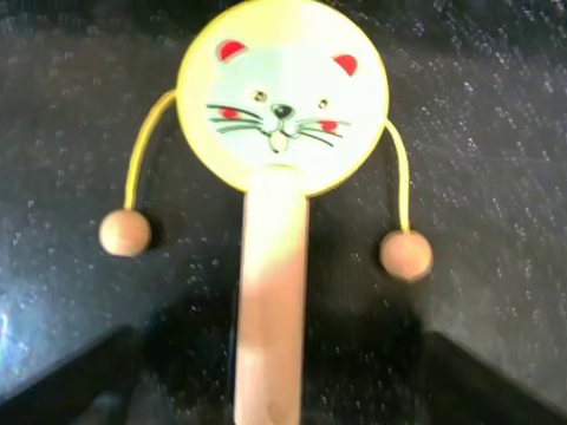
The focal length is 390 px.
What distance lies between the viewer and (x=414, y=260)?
9.2cm

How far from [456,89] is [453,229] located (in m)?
0.037

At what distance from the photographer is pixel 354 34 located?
0.089 m

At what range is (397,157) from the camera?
100 mm

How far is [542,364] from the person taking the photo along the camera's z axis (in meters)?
0.099

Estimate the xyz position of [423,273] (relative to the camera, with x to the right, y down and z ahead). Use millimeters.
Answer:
(36, 16, 99)

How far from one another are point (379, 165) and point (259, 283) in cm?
4.3

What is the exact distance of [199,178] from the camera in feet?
0.330

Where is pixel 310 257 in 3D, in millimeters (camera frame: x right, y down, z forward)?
(7, 12, 99)

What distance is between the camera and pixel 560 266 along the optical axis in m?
0.100

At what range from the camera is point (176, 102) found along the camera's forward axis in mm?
101

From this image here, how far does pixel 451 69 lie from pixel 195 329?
0.312ft

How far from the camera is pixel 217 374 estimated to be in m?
0.098

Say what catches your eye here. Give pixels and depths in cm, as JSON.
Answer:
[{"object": "yellow rattle drum", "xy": [280, 95], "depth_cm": 8.9}, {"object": "wooden handle", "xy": [268, 308], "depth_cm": 8.6}]

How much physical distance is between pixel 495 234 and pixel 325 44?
6.4 centimetres
